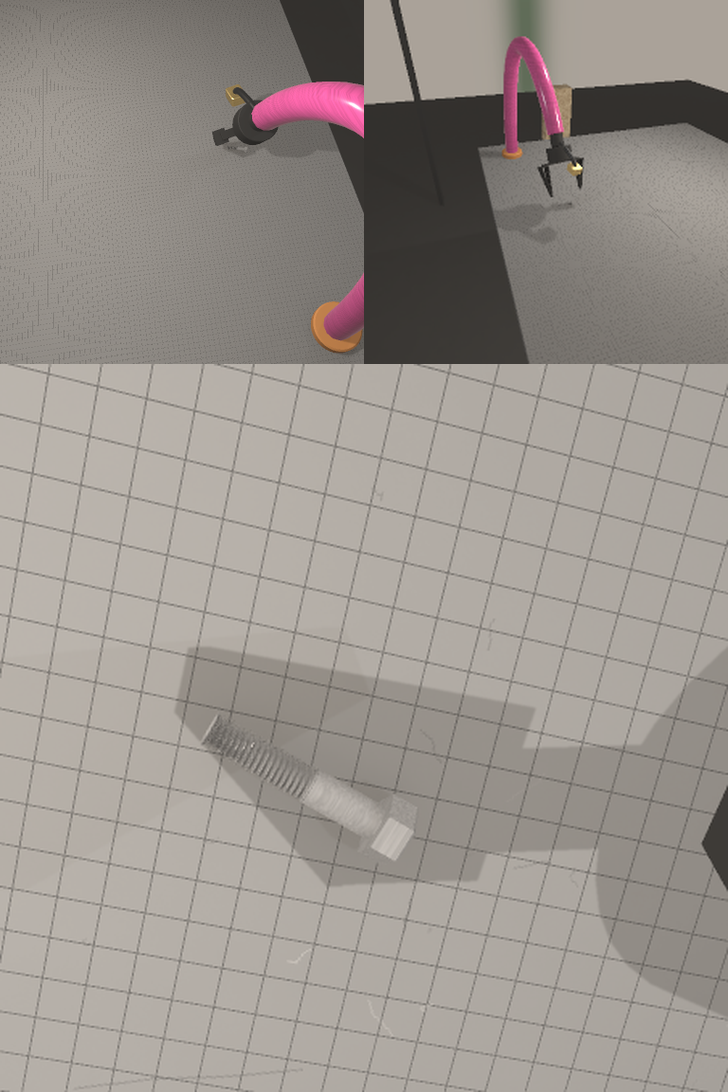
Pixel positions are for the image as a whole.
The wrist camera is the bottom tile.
**how far do I still have to push forward to be even with the bolt
A) 0.077m
B) 0.036m**
B

